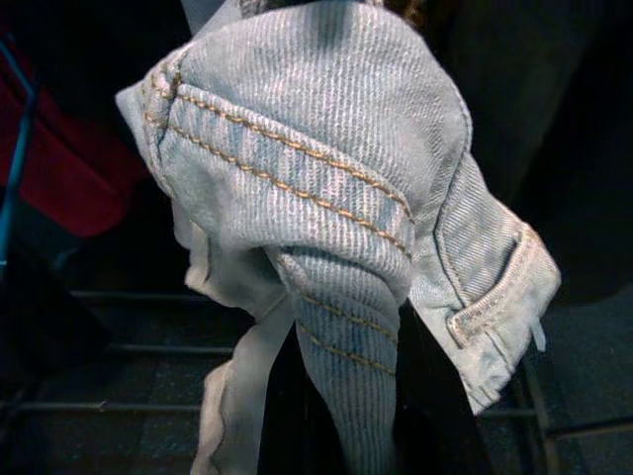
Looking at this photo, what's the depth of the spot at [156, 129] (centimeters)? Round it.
7cm from the camera.
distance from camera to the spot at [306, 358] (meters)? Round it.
0.06m, roughly.
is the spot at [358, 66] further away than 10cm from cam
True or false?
false
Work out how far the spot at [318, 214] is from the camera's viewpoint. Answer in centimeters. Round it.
6cm from the camera.
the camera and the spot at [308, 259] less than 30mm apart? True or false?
false
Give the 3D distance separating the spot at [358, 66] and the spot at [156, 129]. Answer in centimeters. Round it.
Looks like 4cm.
